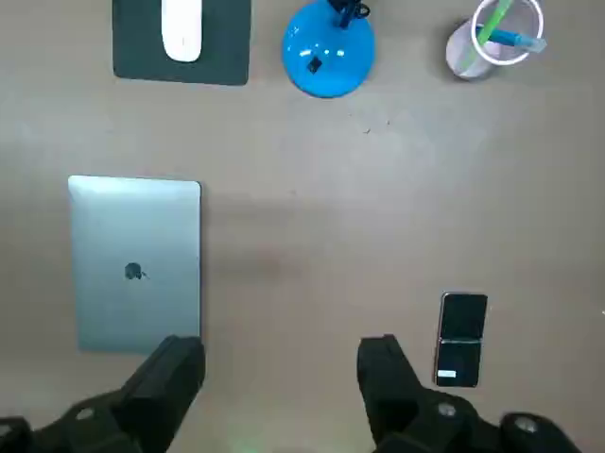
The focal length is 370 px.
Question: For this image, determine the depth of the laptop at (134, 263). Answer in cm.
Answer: about 60.5 cm

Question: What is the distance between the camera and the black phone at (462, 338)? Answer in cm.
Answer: about 62.9 cm

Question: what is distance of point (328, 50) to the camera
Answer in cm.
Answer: about 54.5 cm

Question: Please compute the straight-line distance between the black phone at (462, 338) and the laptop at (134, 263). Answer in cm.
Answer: about 57.2 cm

